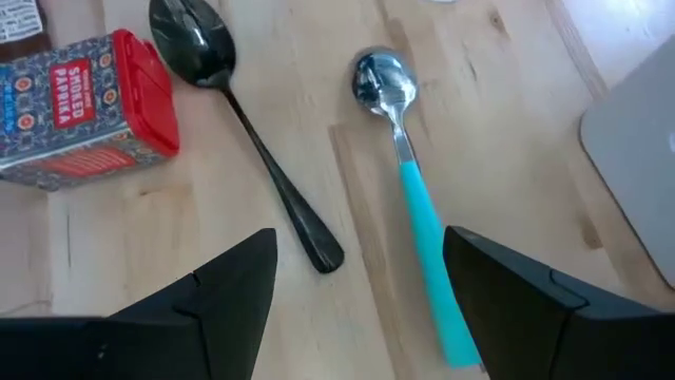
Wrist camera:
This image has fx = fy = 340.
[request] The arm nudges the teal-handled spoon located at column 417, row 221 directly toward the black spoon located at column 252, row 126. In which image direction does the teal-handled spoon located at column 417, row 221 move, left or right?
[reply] left
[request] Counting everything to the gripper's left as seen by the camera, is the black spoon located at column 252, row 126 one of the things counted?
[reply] yes
